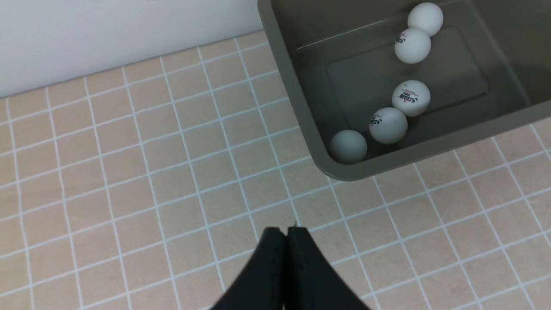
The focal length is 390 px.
<question>I'd like the distance from the camera to the ball at column 412, row 45.</question>
<answer>Approximately 439 millimetres</answer>
<question>Tell me how wide the ball at column 412, row 45 is.</question>
<answer>Approximately 39 millimetres</answer>
